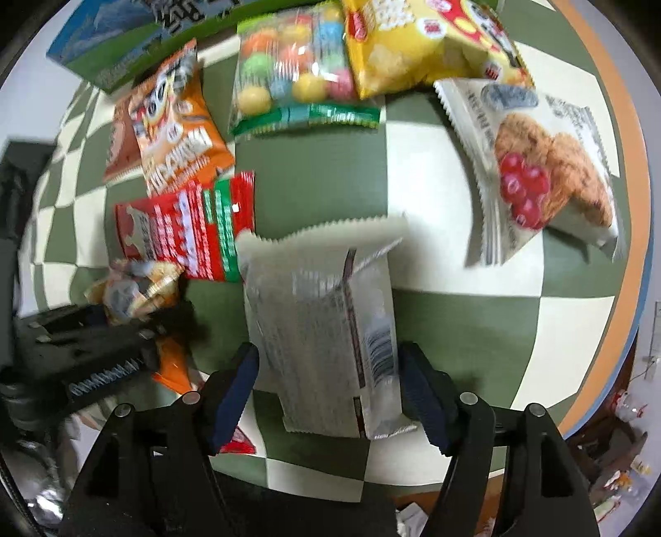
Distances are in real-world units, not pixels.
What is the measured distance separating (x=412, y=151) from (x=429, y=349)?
8.3 cm

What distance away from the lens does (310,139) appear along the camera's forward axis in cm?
9.7

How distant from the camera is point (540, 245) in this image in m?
0.087

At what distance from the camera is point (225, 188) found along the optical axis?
0.104m

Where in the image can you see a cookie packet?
[545, 165]

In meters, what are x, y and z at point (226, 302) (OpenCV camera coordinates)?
(-0.053, 0.009, 0.119)

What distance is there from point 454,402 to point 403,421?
5.0 cm

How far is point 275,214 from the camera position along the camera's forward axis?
0.343 ft

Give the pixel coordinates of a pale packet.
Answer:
(326, 326)

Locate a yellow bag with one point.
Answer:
(425, 41)

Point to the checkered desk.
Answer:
(474, 331)

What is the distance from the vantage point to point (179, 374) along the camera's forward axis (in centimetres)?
12.3

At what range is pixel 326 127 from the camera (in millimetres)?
95

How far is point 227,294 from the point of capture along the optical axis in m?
0.118

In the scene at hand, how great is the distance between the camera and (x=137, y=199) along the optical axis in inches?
4.60

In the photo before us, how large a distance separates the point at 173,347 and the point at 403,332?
0.121m

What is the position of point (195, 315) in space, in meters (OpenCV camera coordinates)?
(-0.074, 0.017, 0.124)

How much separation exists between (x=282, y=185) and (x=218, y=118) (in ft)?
0.185
